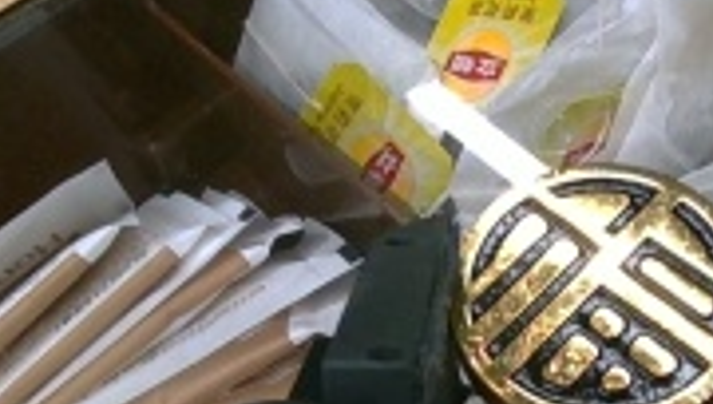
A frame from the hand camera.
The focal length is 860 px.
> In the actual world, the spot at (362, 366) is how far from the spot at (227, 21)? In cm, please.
Approximately 13 cm.
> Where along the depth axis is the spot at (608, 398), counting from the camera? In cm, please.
Roughly 8 cm from the viewpoint.
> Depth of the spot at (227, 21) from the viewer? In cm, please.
Approximately 19 cm.
